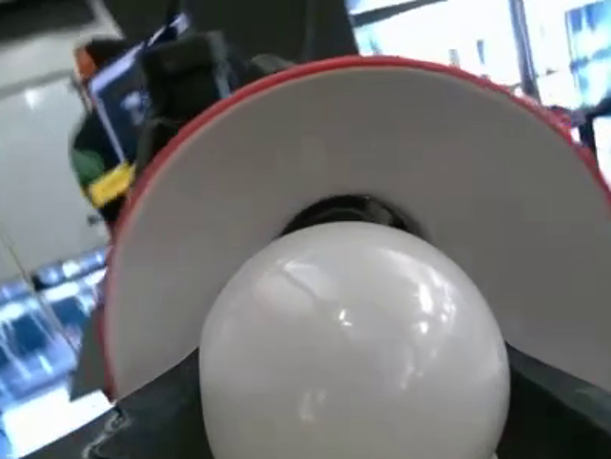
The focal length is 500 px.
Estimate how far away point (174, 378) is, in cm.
8.5
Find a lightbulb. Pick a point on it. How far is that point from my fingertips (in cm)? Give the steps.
Where the fingertips would meet: at (358, 362), depth: about 10.9 cm
Lightbulb: at (353, 366), depth: about 7.8 cm
Ahead = object depth - fingertip depth = 7.8 - 10.9 = -3.1 cm
Right of the fingertips: about -0.4 cm
Down from the fingertips: about -0.5 cm
Straight-line distance = sqrt(ahead^2 + right^2 + down^2) = sqrt((-3.1)^2 + (-0.4)^2 + (-0.5)^2) = 3.2 cm
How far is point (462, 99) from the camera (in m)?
0.103
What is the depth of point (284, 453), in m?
0.078
